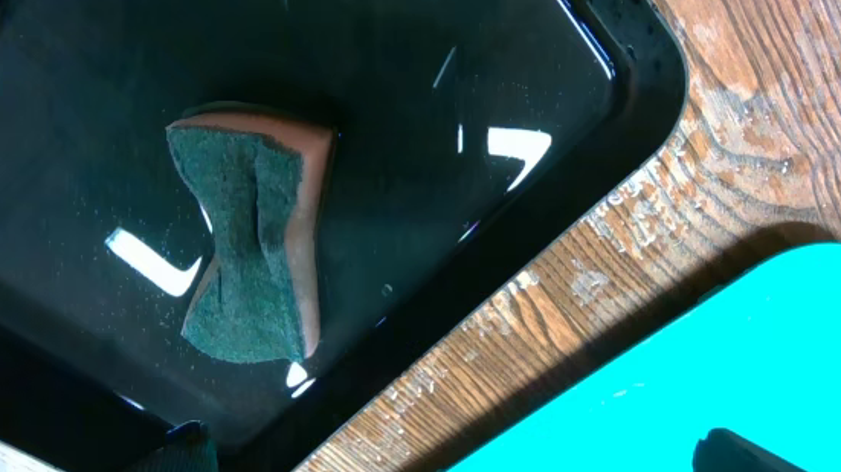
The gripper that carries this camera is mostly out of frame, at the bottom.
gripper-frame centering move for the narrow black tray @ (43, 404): Left 172 millimeters / down 66 millimeters.
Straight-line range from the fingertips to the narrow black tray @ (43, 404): 204 millimeters.
